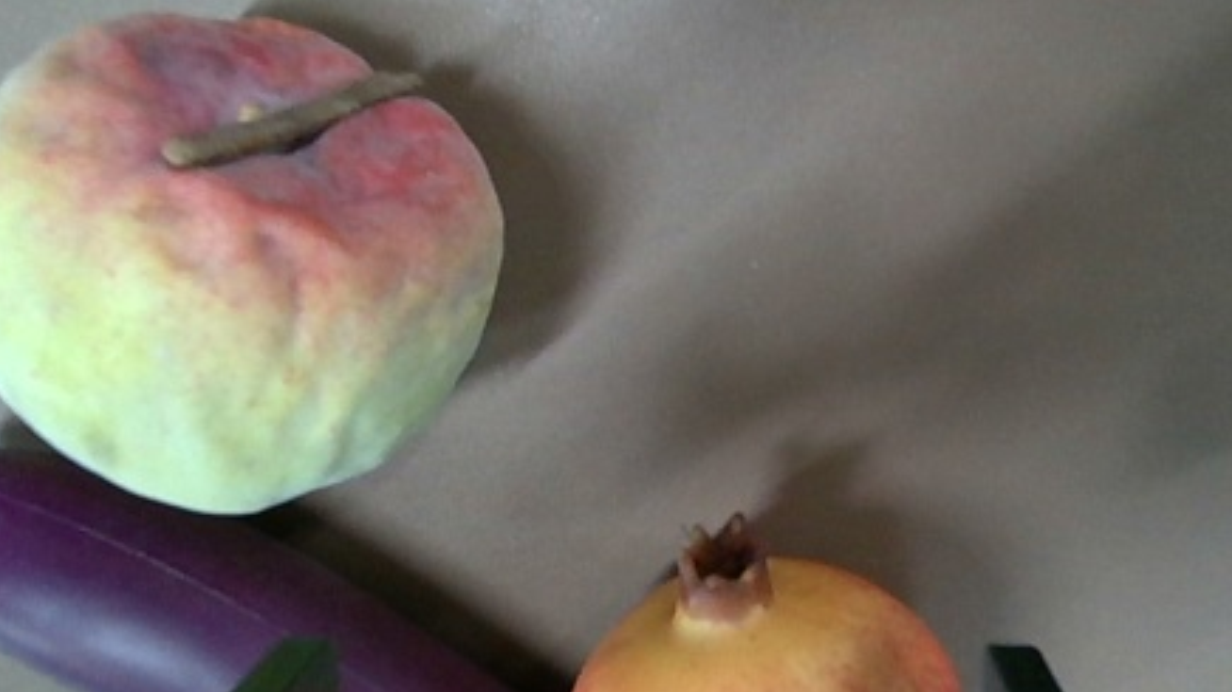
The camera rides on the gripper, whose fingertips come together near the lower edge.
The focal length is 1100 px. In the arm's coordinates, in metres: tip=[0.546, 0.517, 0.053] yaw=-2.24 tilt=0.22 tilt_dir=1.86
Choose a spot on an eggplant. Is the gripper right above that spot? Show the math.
Eggplant: pixel (134, 600)
Spot straight below the gripper: (682, 627)
Gap right in the picture ≈ -0.100 m
Gap up in the picture ≈ -0.007 m (measured parallel to the ground, though from here the point appears above the landing spot)
Picture right, in the arm's axes = (cos(yaw), sin(yaw)) = (cos(-2.24), sin(-2.24)) = (-0.620, -0.784)
Picture up, in the arm's axes = (-sin(yaw), cos(yaw)) = (0.784, -0.620)
Move = gap right × picture right + gap up × picture up = -0.100 × (-0.620, -0.784) + (-0.007) × (0.784, -0.620) = (0.057, 0.083) m
Target = tip + move = (0.546, 0.517) + (0.057, 0.083) = (0.603, 0.600) m
Distance to move = √(0.057² + 0.083²) = 0.101 m
Lined up (within 0.02 m)? 0.101 ≥ 0.02, so no
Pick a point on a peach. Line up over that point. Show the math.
Peach: pixel (221, 309)
Spot straight below the gripper: (682, 627)
Gap right in the picture ≈ -0.054 m
Gap up in the picture ≈ 0.060 m
Picture right, in the arm's axes = (cos(yaw), sin(yaw)) = (cos(-2.24), sin(-2.24)) = (-0.620, -0.784)
Picture up, in the arm's axes = (-sin(yaw), cos(yaw)) = (0.784, -0.620)
Move = gap right × picture right + gap up × picture up = -0.054 × (-0.620, -0.784) + 0.060 × (0.784, -0.620) = (0.081, 0.005) m
Target = tip + move = (0.546, 0.517) + (0.081, 0.005) = (0.627, 0.522) m
Distance to move = √(0.081² + 0.005²) = 0.081 m
Lined up before moving (within 0.02 m)? 0.081 ≥ 0.02, so no
